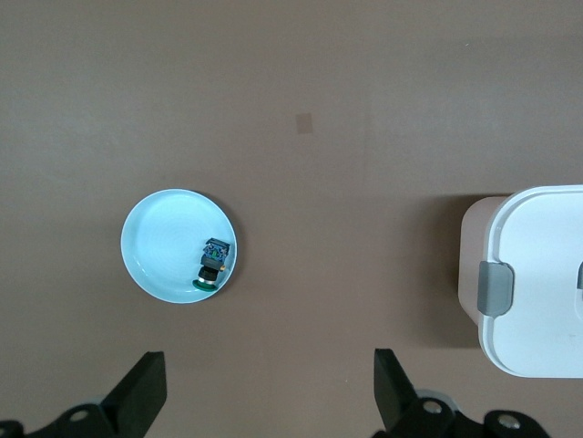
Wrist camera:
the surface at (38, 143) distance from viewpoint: 55.4 cm
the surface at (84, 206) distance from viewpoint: 56.8 cm
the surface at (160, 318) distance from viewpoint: 59.4 cm
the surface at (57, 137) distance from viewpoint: 55.1 cm
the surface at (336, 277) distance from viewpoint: 57.4 cm
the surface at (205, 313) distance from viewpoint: 59.0 cm
